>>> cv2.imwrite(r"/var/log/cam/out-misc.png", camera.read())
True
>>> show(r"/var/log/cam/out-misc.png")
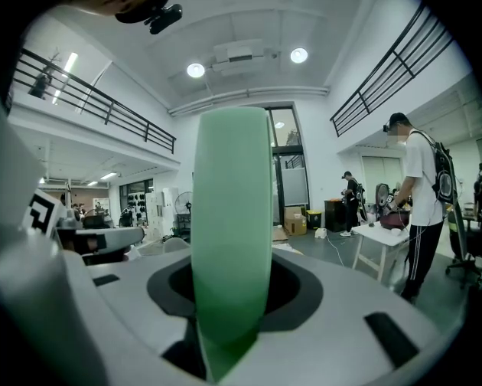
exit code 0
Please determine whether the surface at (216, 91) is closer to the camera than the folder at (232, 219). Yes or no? No.
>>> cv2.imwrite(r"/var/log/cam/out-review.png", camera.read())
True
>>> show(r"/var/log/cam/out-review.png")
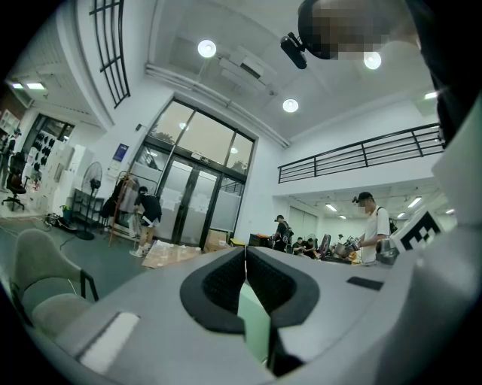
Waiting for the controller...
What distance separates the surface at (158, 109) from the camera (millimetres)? 2299
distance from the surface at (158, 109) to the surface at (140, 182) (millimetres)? 2058
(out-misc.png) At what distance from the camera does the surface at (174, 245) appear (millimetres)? 1084
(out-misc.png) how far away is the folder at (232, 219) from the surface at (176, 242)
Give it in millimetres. 1360
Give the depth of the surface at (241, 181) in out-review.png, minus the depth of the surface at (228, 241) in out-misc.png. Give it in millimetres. 3697
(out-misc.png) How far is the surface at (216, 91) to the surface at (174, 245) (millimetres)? 4838
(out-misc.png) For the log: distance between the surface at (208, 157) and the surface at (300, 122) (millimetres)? 4241
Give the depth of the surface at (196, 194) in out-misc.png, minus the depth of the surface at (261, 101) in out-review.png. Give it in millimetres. -3414
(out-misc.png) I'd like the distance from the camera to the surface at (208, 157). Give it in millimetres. 93
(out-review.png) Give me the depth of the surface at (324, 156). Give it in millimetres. 2854
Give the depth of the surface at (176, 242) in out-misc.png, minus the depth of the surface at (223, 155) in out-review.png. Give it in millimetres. -2426
